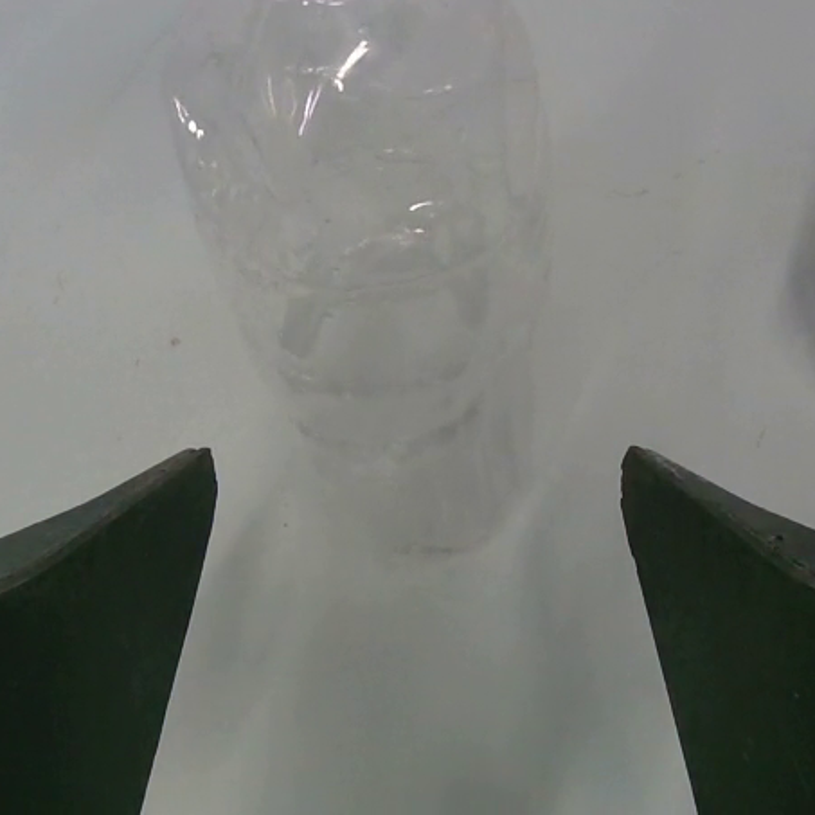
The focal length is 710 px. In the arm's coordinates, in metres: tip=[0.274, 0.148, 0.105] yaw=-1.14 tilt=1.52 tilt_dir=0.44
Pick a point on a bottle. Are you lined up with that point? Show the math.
Bottle: at (353, 90)
Spot straight below the gripper: (446, 609)
Gap right in the picture ≈ -0.043 m
Gap up in the picture ≈ 0.274 m
Picture right, in the arm's axes = (cos(yaw), sin(yaw)) = (cos(-1.14), sin(-1.14)) = (0.418, -0.909)
Picture up, in the arm's axes = (-sin(yaw), cos(yaw)) = (0.909, 0.418)
Move = gap right × picture right + gap up × picture up = -0.043 × (0.418, -0.909) + 0.274 × (0.909, 0.418) = (0.231, 0.154) m
Goal = tip + move = (0.274, 0.148) + (0.231, 0.154) = (0.505, 0.302) m
Distance to move = √(0.231² + 0.154²) = 0.278 m
Lined up (within 0.02 m)? 0.278 ≥ 0.02, so no
